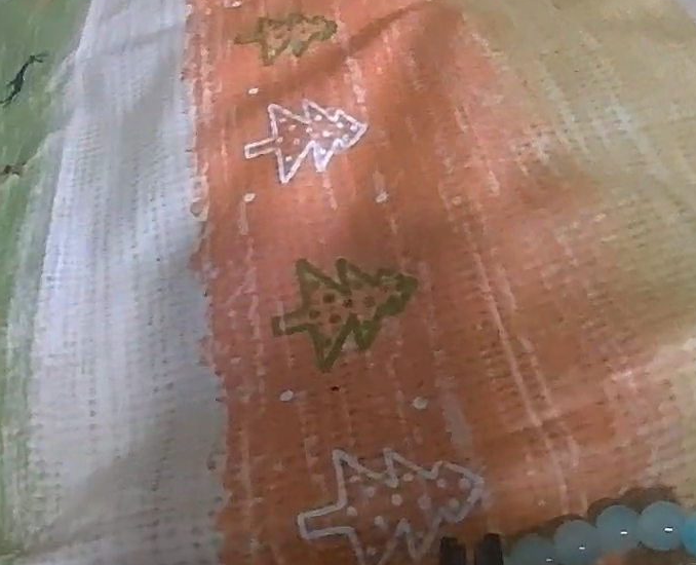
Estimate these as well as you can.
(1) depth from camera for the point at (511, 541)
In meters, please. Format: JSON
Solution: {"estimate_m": 0.135}
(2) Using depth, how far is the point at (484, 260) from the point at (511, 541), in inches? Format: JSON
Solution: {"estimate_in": 3.2}
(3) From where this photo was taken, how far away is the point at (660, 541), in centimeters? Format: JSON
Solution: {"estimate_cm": 12.6}
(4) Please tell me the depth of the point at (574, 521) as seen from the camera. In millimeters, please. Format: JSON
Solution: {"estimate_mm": 134}
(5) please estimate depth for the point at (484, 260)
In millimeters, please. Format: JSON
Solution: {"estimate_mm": 181}
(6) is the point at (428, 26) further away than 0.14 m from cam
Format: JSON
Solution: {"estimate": true}
